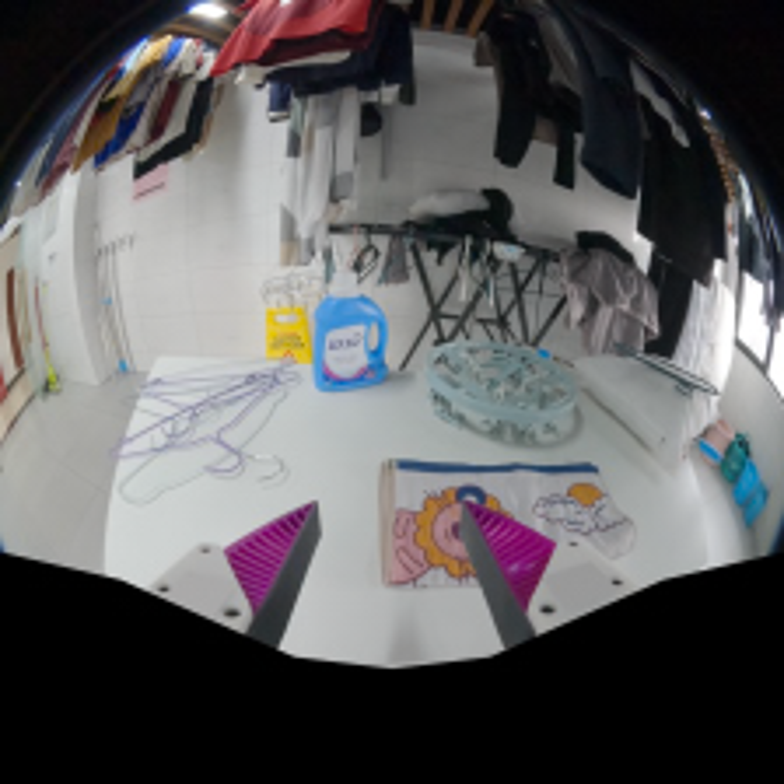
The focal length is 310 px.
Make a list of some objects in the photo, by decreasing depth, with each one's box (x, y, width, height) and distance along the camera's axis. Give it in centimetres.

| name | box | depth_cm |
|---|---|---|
| black folding drying rack | [329, 224, 238, 147] | 164.4 |
| yellow caution sign | [266, 308, 46, 56] | 152.8 |
| gray shirt | [560, 248, 98, 106] | 94.6 |
| blue detergent bottle | [312, 270, 76, 122] | 58.3 |
| cartoon zipper pouch | [382, 462, 255, 126] | 37.0 |

